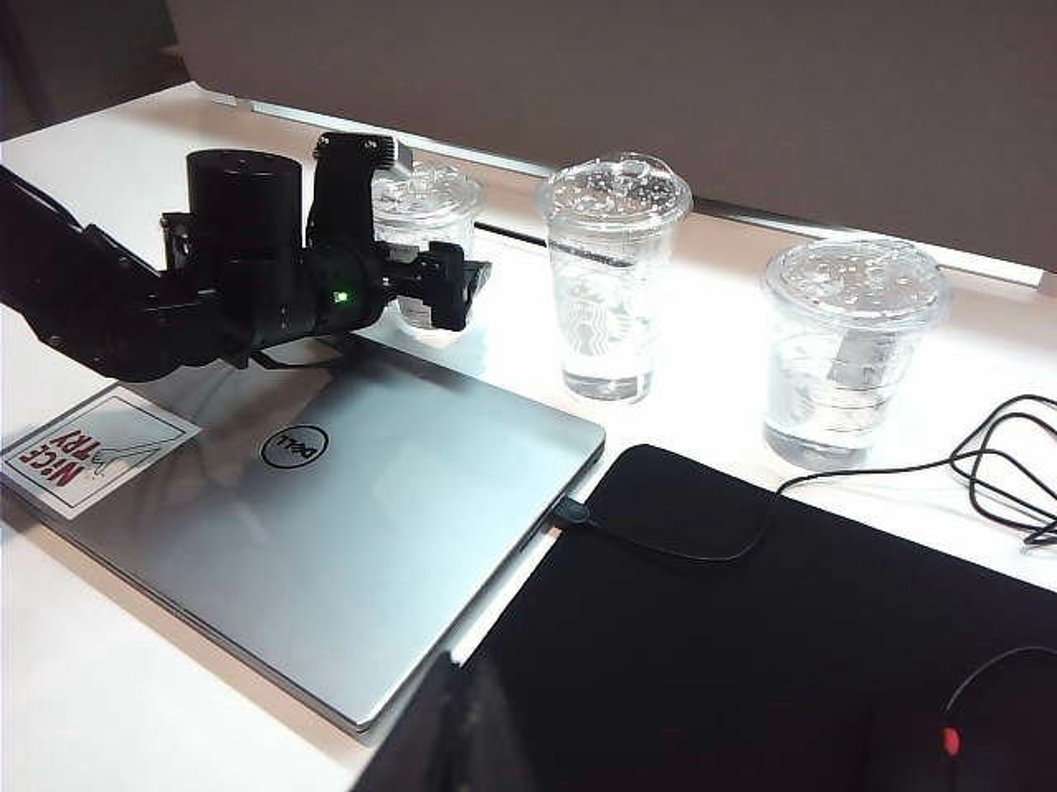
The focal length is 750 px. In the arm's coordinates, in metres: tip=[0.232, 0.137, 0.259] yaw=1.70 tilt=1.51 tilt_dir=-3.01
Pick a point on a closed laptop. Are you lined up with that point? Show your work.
Closed laptop: pixel (316, 528)
Spot straight below the gripper: below the image
Error right in the image ≈ -0.121 m
Error up in the image ≈ 0.237 m
Image right, in the arm's axes = (cos(yaw), sin(yaw)) = (cos(1.70), sin(1.70)) = (-0.129, 0.992)
Image up, in the arm's axes = (-sin(yaw), cos(yaw)) = (-0.992, -0.129)
Move = error right * image right + error up * image up = -0.121 * (-0.129, 0.992) + 0.237 * (-0.992, -0.129) = (-0.219, -0.151) m
New position = tip + move = (0.232, 0.137) + (-0.219, -0.151) = (0.013, -0.014) m
Length of the move = sqrt((-0.219)^2 + (-0.151)^2) = 0.266 m
Lined up (within 0.02 m)? 0.266 >= 0.02, so no
